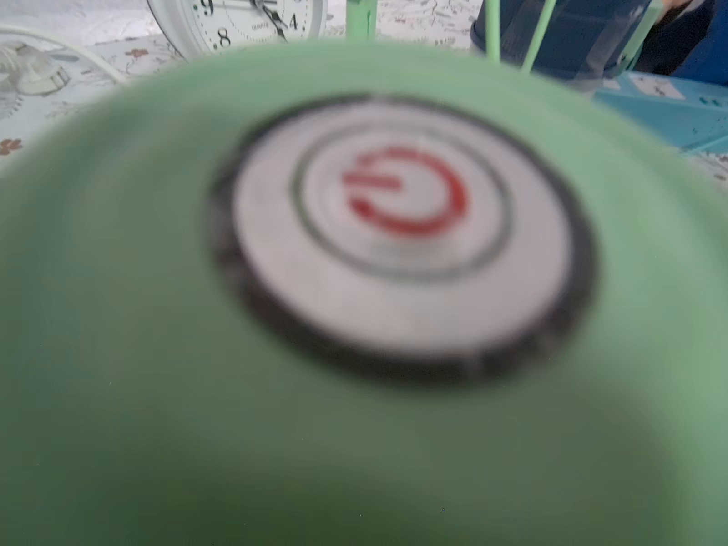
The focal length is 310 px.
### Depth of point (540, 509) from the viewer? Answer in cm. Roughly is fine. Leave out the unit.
7

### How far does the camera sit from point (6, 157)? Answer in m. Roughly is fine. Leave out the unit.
0.18

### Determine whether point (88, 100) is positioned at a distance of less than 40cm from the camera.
Yes

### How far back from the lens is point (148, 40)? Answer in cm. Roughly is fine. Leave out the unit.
28

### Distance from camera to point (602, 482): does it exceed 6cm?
Yes

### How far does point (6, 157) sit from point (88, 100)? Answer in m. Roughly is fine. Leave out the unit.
0.07

